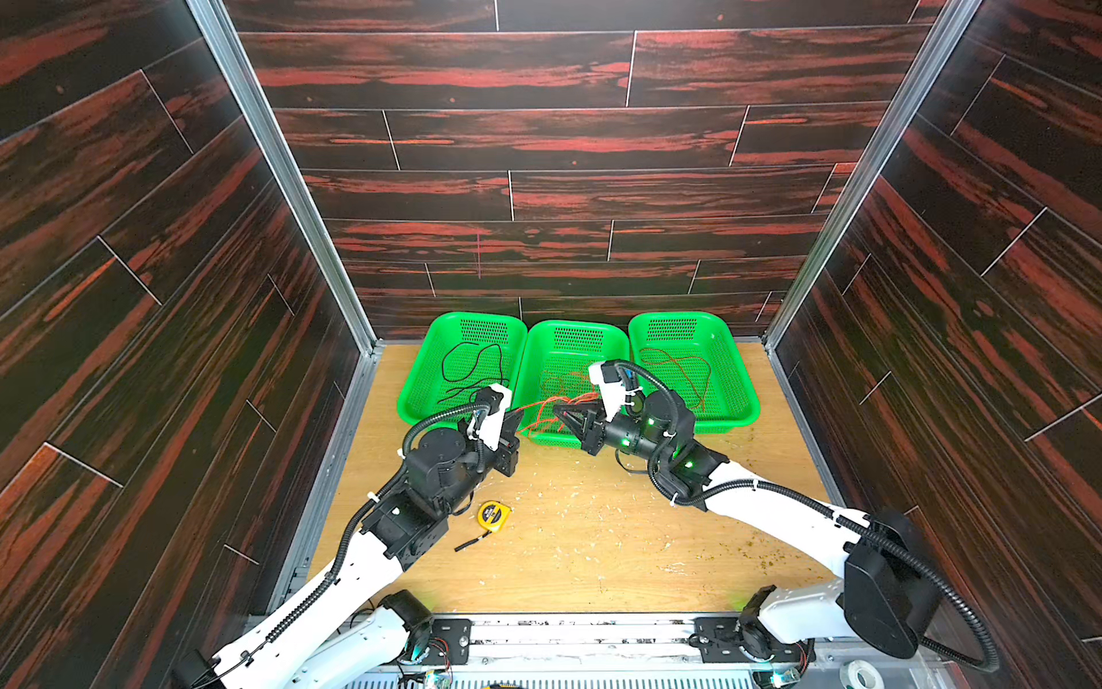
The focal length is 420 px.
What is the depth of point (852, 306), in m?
0.93
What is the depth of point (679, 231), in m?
0.97
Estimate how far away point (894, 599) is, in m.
0.41
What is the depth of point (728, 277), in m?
1.08
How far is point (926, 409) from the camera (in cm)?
74.0
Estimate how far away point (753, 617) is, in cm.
65.0
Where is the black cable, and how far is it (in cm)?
(501, 378), 113.4 cm
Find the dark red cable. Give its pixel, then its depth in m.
(702, 405), 1.066 m
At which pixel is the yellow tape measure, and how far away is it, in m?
(493, 515), 0.885 m
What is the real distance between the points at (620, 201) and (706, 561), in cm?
77.1
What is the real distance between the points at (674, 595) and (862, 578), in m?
0.45
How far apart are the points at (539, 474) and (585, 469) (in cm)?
10.8
